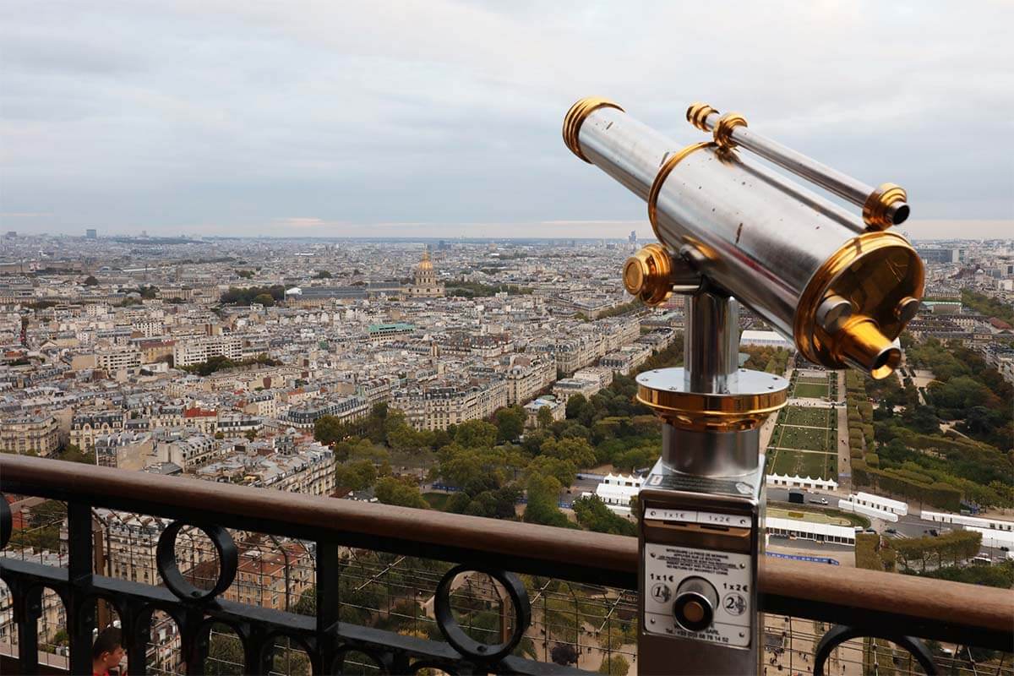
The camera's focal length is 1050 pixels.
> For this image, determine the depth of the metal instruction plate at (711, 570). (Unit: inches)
59.1 inches, roughly.
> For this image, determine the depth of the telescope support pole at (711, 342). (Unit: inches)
60.2 inches, roughly.
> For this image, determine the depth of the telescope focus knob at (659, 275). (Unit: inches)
57.9 inches, roughly.
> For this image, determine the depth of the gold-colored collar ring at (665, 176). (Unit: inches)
61.9 inches, roughly.
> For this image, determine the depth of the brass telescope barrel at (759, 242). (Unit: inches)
53.4 inches, roughly.
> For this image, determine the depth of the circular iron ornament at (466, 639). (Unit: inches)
76.2 inches, roughly.
